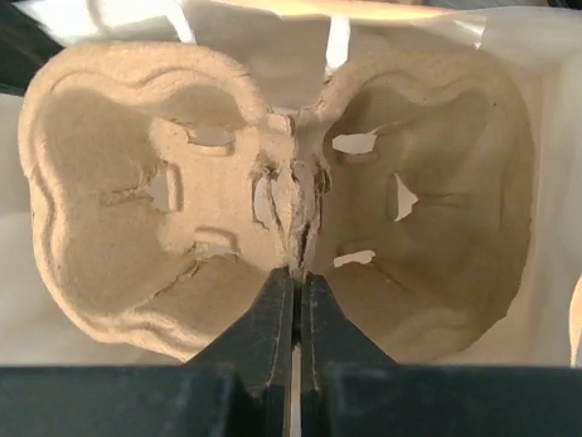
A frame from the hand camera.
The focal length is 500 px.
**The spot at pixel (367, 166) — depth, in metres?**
0.180m

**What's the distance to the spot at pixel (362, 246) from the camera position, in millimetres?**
188mm

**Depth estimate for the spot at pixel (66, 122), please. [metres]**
0.172m

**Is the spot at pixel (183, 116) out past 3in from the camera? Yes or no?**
yes

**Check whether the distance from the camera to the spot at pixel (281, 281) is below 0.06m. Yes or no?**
no

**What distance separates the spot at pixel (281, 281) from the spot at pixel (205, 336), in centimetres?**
4.2cm

